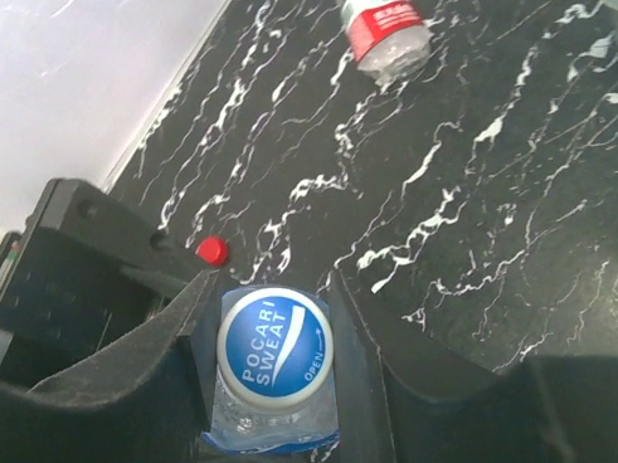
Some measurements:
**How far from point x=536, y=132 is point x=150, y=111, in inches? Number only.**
19.0

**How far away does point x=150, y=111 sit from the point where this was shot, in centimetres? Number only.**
71.8

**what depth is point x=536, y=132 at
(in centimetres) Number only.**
47.7

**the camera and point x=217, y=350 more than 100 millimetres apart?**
Yep

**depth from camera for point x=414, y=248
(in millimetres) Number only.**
504

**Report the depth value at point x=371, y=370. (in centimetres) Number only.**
8.5

